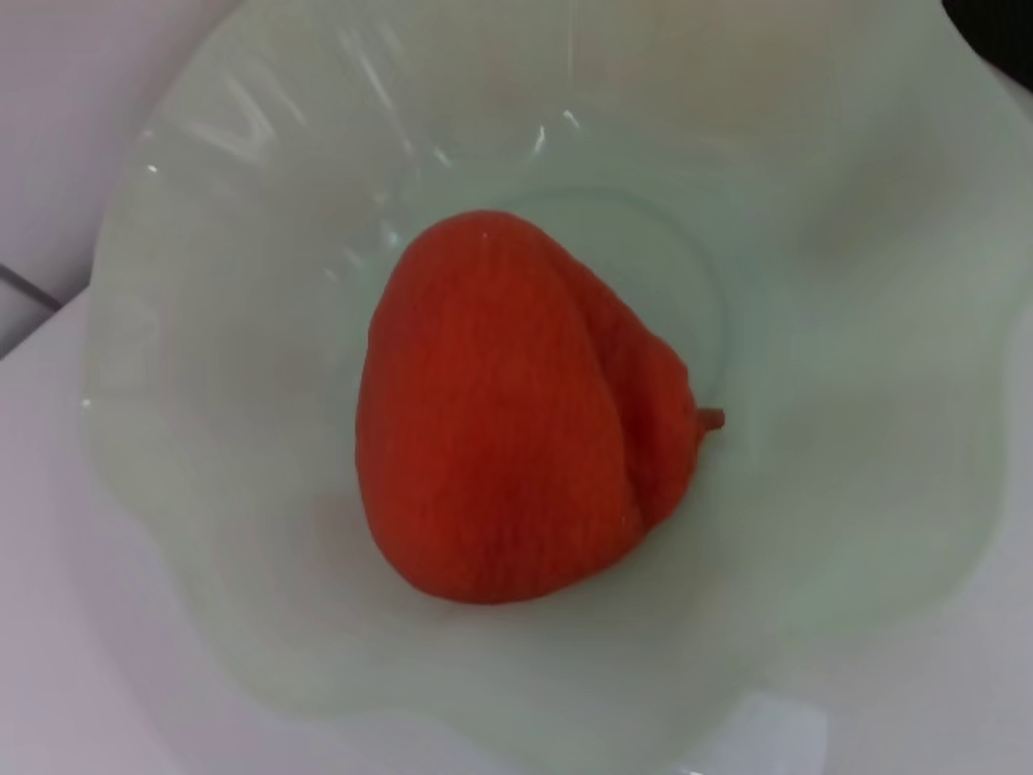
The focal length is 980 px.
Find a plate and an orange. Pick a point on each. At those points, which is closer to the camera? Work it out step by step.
Plate: at (840, 322), depth ≈ 23.6 cm
Orange: at (507, 491), depth ≈ 19.6 cm
Comparison: 19.6 < 23.6
Answer: orange
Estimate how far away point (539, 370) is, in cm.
19.4
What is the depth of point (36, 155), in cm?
28.5
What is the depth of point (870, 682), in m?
0.22
